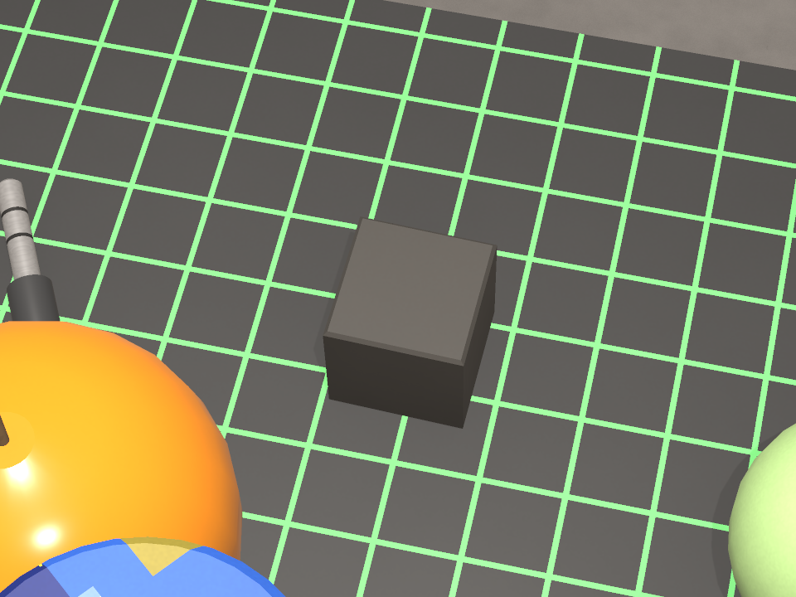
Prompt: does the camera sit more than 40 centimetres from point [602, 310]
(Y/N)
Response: Y

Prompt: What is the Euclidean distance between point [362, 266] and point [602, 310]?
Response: 6.4 centimetres

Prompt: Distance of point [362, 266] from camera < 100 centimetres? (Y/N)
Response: Y

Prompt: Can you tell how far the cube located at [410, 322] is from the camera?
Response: 48.2 centimetres

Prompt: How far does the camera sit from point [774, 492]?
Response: 44.3 centimetres

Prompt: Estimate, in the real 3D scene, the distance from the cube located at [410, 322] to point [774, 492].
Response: 8.9 centimetres

